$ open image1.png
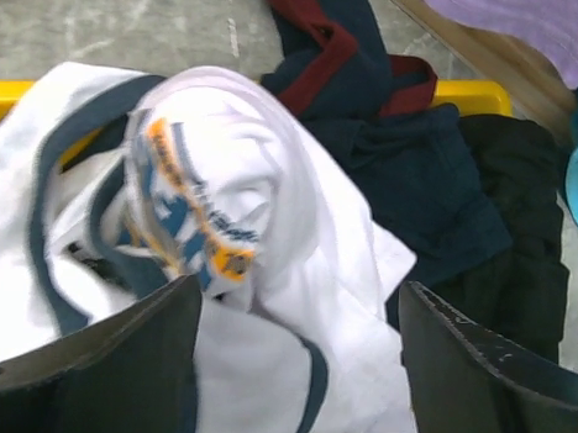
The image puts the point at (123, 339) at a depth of 9.4 centimetres.
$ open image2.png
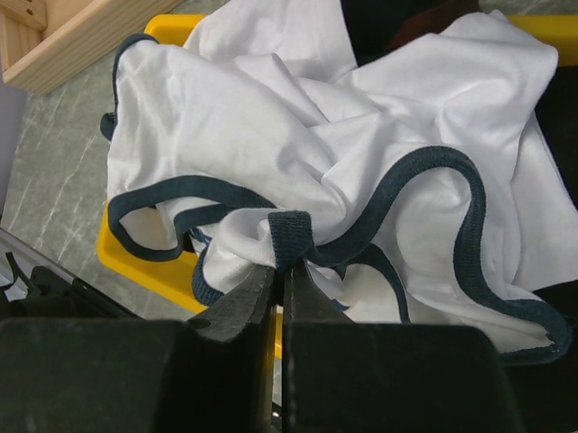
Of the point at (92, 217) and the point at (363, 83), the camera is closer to the point at (363, 83).
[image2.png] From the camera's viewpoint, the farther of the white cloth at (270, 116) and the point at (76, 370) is the white cloth at (270, 116).
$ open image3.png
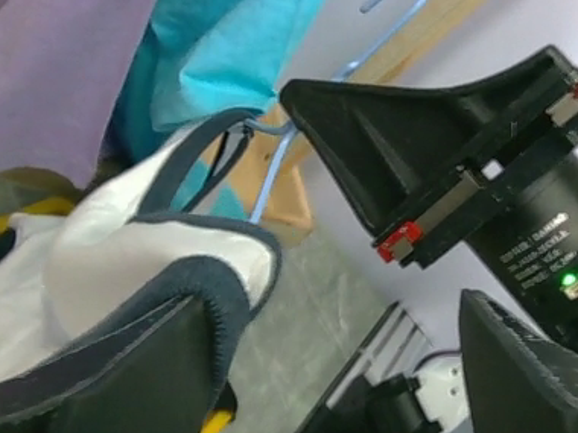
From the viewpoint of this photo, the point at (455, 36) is 76.4 centimetres away.
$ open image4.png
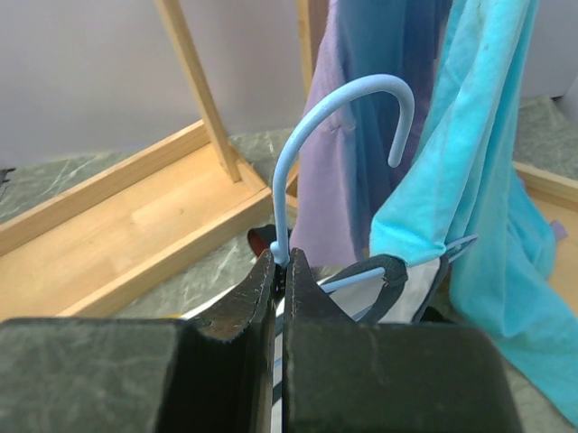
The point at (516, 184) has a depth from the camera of 51.7 centimetres.
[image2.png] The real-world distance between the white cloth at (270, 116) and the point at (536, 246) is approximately 14.9 centimetres.
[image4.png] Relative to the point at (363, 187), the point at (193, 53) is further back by 15.8 centimetres.
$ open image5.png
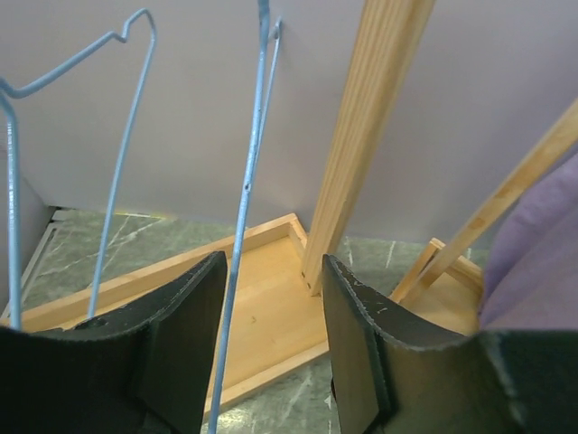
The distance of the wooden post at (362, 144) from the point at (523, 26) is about 22.7 centimetres.
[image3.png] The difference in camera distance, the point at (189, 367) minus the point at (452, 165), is -8.9 centimetres.
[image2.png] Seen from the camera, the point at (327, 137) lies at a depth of 18.2 centimetres.
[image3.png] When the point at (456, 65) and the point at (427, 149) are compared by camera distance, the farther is the point at (456, 65).
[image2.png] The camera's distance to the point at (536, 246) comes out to 17.2 centimetres.
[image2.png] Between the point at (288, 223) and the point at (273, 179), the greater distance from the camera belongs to the point at (273, 179).
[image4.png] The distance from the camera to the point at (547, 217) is 53.9 centimetres.
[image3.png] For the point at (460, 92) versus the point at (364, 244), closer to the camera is the point at (460, 92).
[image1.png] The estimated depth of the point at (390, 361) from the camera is 31.0 centimetres.
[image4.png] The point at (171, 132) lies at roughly 71.6 centimetres from the camera.
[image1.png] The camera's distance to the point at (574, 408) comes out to 4.8 centimetres.
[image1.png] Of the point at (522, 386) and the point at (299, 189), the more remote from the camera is the point at (299, 189).
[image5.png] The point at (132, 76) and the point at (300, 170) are 26.8 centimetres apart.
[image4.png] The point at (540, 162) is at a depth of 61.2 centimetres.
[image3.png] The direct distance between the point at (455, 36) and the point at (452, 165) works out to 61.1 centimetres.
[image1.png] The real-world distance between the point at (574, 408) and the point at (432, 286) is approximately 32.4 centimetres.
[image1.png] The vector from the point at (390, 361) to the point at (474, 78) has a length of 28.2 centimetres.
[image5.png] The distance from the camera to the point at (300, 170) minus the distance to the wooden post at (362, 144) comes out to 25.8 centimetres.
